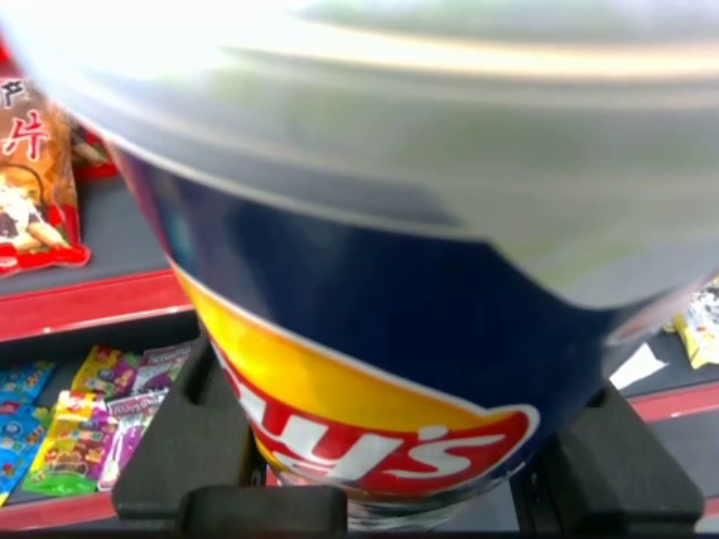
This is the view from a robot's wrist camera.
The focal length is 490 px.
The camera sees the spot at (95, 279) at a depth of 41.8 centimetres.
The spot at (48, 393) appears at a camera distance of 80.5 centimetres.
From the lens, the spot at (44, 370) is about 83.7 centimetres away.
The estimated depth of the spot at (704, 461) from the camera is 108.7 centimetres.
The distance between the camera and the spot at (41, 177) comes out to 43.7 centimetres.
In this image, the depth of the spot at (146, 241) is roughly 44.7 centimetres.
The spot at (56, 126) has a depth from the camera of 46.8 centimetres.
